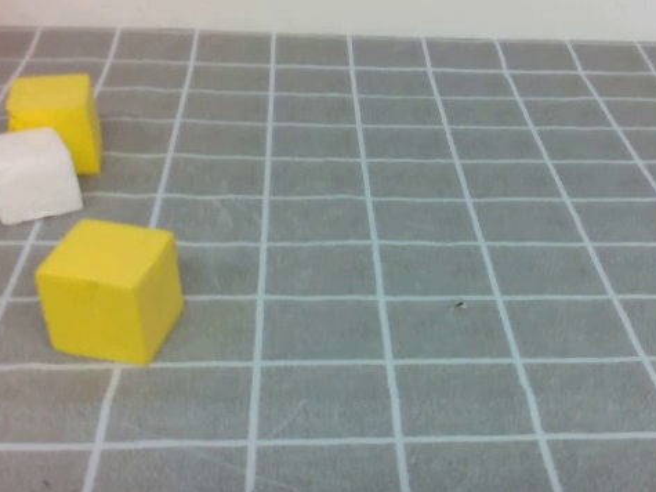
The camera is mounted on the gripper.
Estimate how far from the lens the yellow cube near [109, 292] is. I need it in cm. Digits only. 28.1
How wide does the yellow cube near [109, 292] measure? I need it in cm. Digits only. 5.4
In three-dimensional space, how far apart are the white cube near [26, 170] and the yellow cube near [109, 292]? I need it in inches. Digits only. 4.5
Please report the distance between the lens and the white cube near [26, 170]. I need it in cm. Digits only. 35.9
